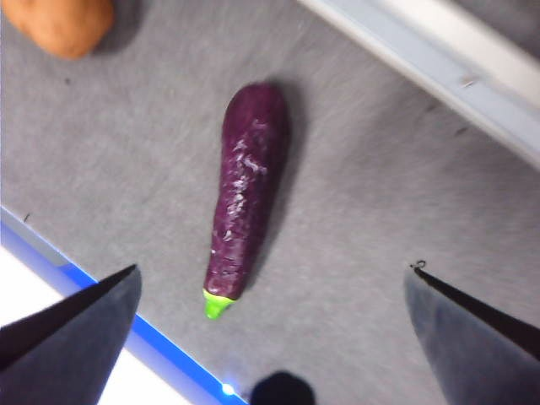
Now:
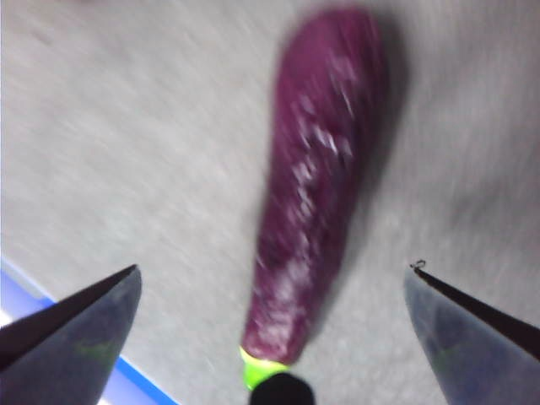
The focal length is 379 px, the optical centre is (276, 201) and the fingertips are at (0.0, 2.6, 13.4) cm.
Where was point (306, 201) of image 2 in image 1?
[242, 201]
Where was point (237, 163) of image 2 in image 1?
[202, 172]
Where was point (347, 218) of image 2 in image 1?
[267, 211]
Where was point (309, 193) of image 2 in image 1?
[243, 197]
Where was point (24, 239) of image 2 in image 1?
[52, 219]
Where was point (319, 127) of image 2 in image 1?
[249, 159]
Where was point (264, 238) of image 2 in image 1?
[218, 222]
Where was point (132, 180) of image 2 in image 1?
[132, 181]
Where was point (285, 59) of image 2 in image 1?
[228, 113]
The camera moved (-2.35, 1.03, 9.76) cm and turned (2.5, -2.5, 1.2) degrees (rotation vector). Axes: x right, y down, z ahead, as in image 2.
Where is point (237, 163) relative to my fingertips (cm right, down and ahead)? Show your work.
Same point in image 1: (202, 172)
Lens distortion: small
With the camera's turn undone = (202, 172) rotated by (-2.5, 2.5, -1.2) degrees = (219, 190)
Disparity in y = 190 - 163 = 27 px
Pixels from centre = 190 - 201 = -11 px
Depth = (focal length * move down - pixels from centre * move ahead) / disparity = (379 * 1.03 - (-11) * 9.76) / 27 = (390.37 - (-107.36)) / 27 = 497.73 / 27 = 18.4 cm
Right of the camera = (x - centre x) * depth / focal length = (237 - 276) * 18.4 / 379 = -1.9 cm
Down from the camera = (y - centre y) * depth / focal length = (163 - 201) * 18.4 / 379 = -1.8 cm
Offset = (right, down, depth) - fingertips = (-1.9, -1.8, 18.4) - (0.0, 2.6, 13.4) = (-1.9, -4.4, 5.0) cm
Between the fingers? no
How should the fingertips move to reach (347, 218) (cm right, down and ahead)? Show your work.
Same point in image 1: (267, 211)
Lens distortion: small
With the camera's turn undone = (267, 211) rotated by (-2.5, 2.5, -1.2) degrees = (284, 228)
Disparity in x = 284 - 347 = -63 px
Pixels from centre = 284 - 276 = 8 px
Depth = (focal length * move right - pixels from centre * move ahead) / disparity = (379 * (-2.35) - 8 * 9.76) / (-63) = (-890.65 - 78.08) / (-63) = -968.73 / (-63) = 15.4 cm
Right of the camera = (x - centre x) * depth / focal length = (347 - 276) * 15.4 / 379 = 2.9 cm
Down from the camera = (y - centre y) * depth / focal length = (218 - 201) * 15.4 / 379 = 0.7 cm
Offset = (right, down, depth) - fingertips = (2.9, 0.7, 15.4) - (0.0, 2.6, 13.4) = (2.9, -1.9, 2.0) cm
Between the fingers? no
